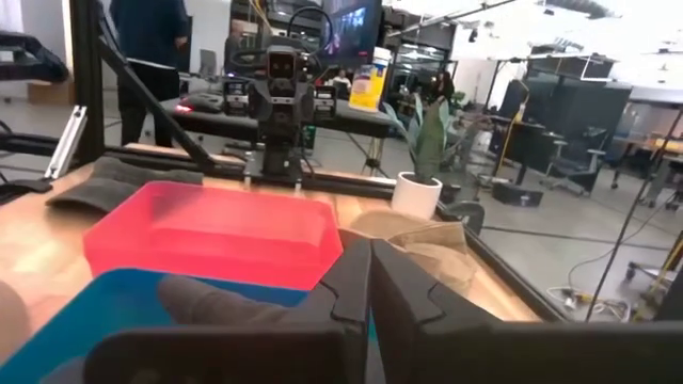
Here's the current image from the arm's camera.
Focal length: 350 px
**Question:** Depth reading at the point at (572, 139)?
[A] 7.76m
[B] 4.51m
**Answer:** B

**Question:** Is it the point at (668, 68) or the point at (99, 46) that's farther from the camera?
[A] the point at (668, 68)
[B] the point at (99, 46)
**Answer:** A

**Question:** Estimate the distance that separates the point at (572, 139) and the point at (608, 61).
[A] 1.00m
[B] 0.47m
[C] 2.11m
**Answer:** A

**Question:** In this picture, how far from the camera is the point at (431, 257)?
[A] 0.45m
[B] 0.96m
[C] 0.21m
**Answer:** A

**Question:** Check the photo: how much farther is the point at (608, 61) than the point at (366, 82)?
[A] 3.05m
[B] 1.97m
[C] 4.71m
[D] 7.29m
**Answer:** A

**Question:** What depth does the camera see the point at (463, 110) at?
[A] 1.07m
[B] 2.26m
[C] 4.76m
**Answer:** C

